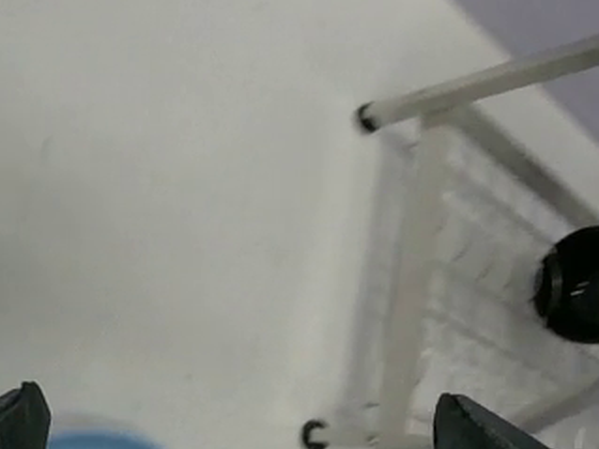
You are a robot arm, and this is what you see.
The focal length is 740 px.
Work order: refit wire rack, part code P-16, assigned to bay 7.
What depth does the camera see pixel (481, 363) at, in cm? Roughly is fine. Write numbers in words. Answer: sixty-eight centimetres
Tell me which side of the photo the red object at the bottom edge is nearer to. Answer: The object at the bottom edge is blue, not red, and it is nearer to the left side.
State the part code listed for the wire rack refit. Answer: The part code listed is P-16.
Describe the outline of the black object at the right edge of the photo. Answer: Rounded, cut off by the edge
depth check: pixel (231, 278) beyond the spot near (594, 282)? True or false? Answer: false
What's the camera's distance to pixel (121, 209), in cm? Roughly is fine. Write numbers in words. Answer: forty-four centimetres
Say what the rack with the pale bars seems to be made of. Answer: It seems to be made of light-coloured coated metal, though the blur makes that hard to confirm.
